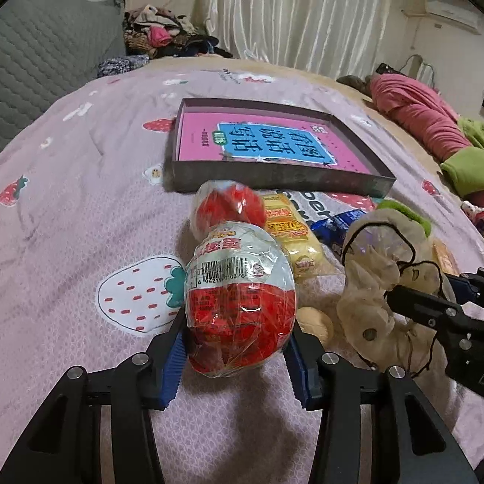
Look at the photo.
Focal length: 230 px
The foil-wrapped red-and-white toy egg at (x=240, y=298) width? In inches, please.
About 1.9in

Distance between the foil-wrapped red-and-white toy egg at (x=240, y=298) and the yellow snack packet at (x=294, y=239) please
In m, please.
About 0.090m

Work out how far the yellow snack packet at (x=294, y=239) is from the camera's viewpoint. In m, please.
About 0.162m

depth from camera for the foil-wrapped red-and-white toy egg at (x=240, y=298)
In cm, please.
About 8.6cm

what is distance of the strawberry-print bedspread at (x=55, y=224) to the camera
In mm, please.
About 169mm

